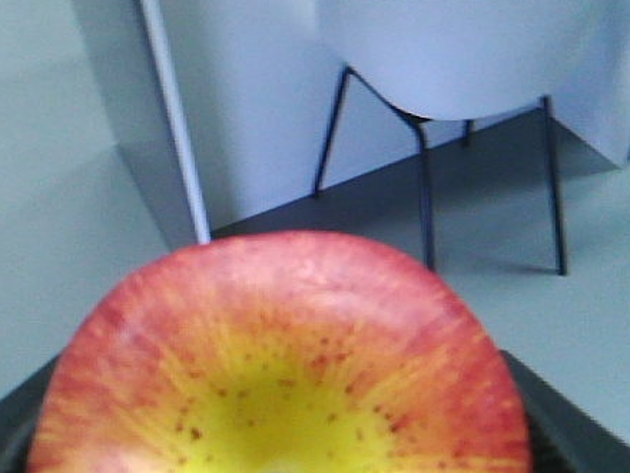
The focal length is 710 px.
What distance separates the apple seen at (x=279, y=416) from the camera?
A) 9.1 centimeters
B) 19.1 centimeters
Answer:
A)
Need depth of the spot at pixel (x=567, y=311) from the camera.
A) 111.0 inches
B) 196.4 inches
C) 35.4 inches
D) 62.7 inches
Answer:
D)
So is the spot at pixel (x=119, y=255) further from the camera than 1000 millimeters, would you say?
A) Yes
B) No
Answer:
A)
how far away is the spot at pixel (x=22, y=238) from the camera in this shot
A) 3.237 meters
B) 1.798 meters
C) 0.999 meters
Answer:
B)
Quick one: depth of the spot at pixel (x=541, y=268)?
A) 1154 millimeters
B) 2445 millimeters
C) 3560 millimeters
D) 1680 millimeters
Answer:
D)
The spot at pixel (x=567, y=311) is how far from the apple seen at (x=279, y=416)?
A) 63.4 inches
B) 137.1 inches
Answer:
A)
